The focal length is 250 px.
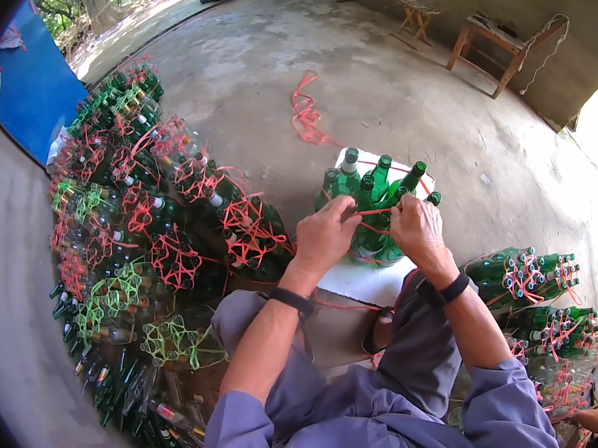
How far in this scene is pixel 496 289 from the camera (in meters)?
0.604

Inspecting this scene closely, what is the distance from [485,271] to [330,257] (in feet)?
2.197

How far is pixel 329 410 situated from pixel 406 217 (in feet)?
1.243

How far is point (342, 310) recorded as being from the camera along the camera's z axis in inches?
31.65

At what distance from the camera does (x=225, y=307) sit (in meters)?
0.393

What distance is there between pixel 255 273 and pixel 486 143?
132.5cm

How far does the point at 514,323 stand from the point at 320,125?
3.947 ft

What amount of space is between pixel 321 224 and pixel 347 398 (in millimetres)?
331

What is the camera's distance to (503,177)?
938 millimetres

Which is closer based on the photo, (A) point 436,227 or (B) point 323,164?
(A) point 436,227

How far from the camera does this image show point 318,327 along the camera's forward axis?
2.559 feet

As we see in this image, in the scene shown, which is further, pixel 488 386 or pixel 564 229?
pixel 564 229

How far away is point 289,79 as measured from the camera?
124.8 centimetres

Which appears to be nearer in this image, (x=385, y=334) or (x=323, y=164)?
(x=385, y=334)

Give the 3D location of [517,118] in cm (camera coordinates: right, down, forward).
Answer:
(145.0, -74.2, 108.1)

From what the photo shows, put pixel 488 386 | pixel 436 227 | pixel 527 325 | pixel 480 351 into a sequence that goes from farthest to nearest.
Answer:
pixel 527 325, pixel 436 227, pixel 480 351, pixel 488 386

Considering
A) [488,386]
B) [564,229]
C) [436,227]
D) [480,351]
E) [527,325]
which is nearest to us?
[488,386]

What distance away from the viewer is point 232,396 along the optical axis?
0.273 m

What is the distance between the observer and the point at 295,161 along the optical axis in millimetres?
1035

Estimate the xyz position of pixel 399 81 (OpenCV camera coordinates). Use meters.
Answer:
(0.568, -0.854, 1.206)

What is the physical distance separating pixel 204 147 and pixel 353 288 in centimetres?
84.2

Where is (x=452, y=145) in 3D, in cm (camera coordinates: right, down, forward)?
(75.0, -39.7, 101.7)

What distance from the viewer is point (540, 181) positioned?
0.928 m
